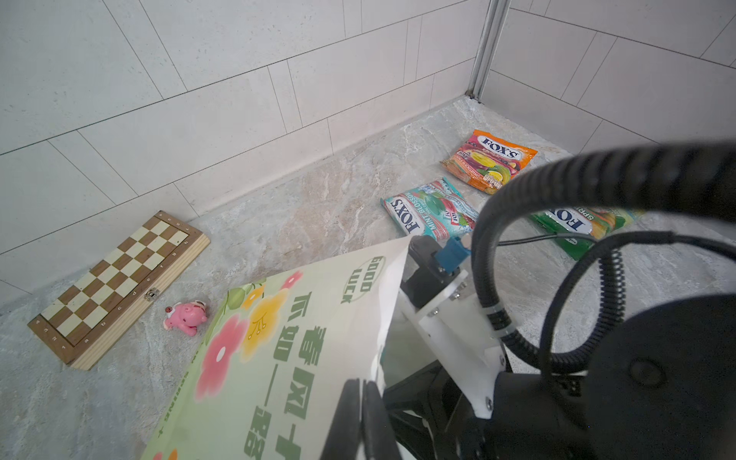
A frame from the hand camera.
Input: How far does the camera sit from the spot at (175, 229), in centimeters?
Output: Approximately 46.9 cm.
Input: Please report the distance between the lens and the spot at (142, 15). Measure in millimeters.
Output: Its depth is about 337 mm.
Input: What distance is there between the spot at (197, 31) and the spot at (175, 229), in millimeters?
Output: That's roughly 300 mm.
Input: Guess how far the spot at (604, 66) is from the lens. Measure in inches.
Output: Roughly 20.0 in.
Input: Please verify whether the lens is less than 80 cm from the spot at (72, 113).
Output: yes
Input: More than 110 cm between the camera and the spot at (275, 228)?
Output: no
